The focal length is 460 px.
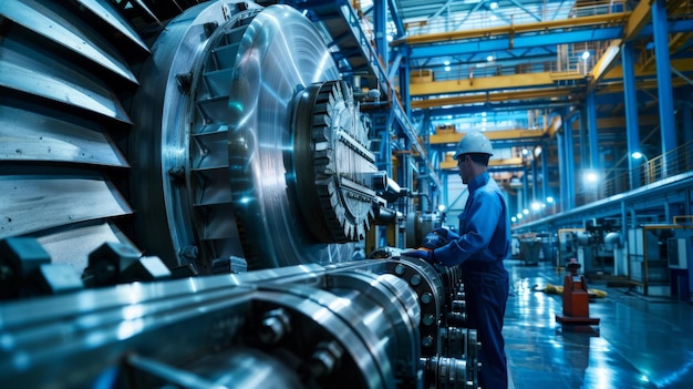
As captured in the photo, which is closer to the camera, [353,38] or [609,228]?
[353,38]

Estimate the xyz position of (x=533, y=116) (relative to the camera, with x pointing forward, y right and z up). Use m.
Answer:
(21.16, 8.63, 3.59)

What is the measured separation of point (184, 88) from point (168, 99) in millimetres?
101

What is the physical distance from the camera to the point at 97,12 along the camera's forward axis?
147 cm

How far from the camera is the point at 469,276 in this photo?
2586 mm

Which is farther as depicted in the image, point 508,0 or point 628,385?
point 508,0

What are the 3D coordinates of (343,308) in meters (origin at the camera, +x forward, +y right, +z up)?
(0.80, 0.00, -0.20)

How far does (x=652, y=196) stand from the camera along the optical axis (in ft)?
32.2

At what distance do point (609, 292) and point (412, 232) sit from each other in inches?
266

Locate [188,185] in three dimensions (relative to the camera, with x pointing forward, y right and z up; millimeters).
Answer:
(1628, -562, 32)

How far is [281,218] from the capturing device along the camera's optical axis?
176 centimetres

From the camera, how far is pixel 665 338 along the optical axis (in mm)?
4672

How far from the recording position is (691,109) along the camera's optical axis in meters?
13.8

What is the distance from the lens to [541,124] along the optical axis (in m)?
22.1

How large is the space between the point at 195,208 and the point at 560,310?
6.22 meters

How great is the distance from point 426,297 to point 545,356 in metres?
2.85

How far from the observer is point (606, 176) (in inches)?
709

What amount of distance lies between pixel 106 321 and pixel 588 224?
12.6 metres

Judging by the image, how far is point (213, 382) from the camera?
0.58 m

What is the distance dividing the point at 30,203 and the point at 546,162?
23166mm

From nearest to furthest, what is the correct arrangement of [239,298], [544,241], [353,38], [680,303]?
[239,298] → [353,38] → [680,303] → [544,241]

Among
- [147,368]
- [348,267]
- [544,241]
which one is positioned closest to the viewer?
[147,368]

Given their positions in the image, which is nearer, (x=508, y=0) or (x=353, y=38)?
(x=353, y=38)
